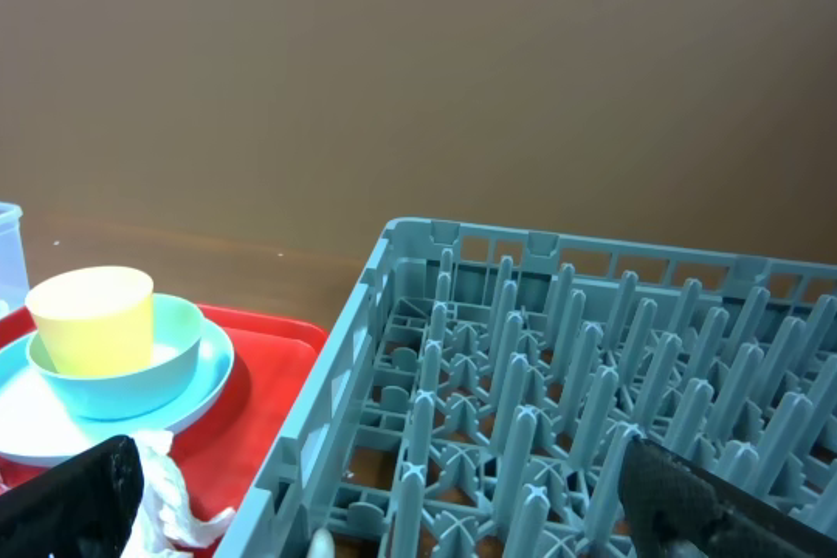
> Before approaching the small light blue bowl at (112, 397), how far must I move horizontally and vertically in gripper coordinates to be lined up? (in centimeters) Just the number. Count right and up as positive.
[-17.6, -13.5]
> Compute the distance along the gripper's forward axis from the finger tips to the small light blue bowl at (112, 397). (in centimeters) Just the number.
19.0
